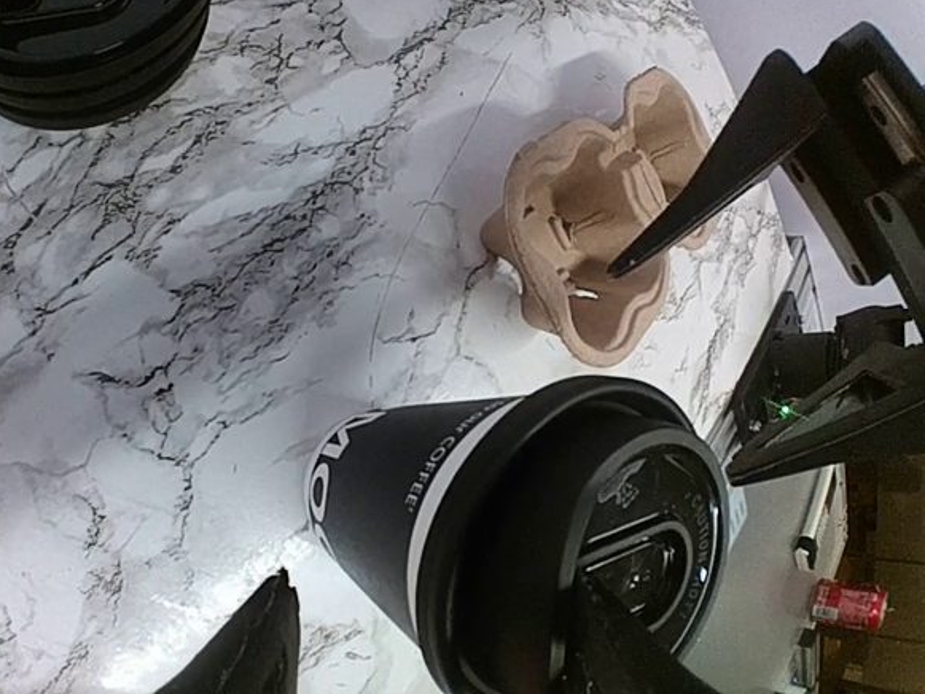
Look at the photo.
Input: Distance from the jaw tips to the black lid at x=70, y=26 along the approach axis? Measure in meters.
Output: Looks like 0.089 m.
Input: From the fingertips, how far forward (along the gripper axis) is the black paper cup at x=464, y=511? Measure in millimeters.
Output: The black paper cup at x=464, y=511 is 8 mm ahead.
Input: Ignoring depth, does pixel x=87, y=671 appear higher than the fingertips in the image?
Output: No.
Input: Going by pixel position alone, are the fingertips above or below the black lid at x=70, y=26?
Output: In the image, the fingertips are below the black lid at x=70, y=26.
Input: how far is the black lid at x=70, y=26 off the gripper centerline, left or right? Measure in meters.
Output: Close to 0.112 m left.
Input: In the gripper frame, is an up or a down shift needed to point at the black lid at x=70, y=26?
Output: Shift up.
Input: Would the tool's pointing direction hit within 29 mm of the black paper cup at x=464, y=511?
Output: yes
